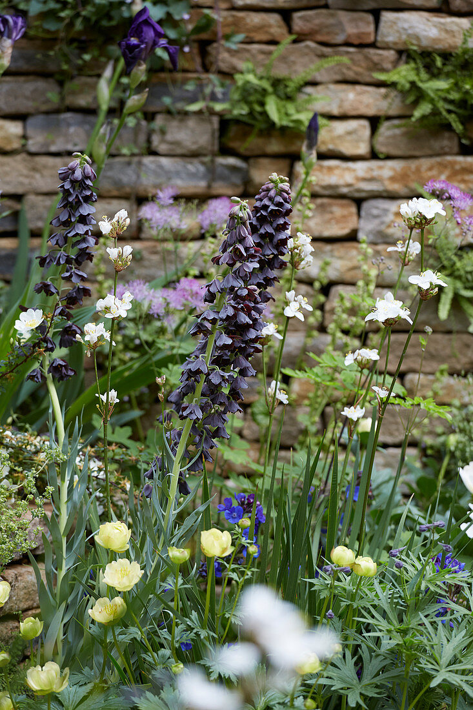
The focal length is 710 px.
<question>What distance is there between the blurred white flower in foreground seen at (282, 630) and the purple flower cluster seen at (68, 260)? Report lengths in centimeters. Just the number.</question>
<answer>54.7</answer>
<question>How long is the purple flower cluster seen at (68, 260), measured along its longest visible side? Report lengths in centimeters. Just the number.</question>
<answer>27.9</answer>
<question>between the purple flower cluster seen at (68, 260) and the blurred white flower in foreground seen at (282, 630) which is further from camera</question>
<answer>purple flower cluster</answer>
